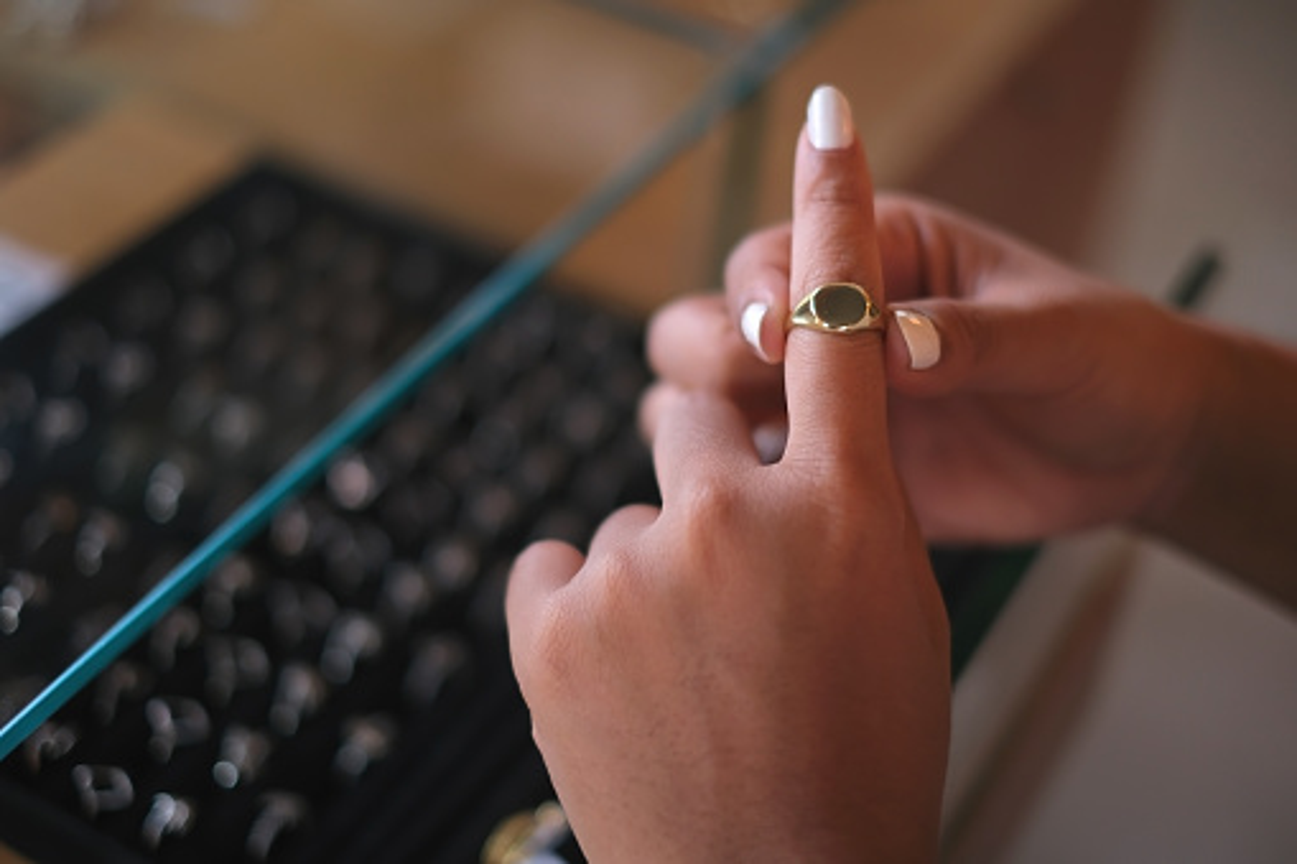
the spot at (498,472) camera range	69.0 cm
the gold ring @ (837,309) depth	47.6 cm
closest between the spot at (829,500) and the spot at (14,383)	the spot at (829,500)
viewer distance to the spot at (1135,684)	65.0 cm
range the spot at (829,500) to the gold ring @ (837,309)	4.8 cm
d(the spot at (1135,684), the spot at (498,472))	20.7 cm
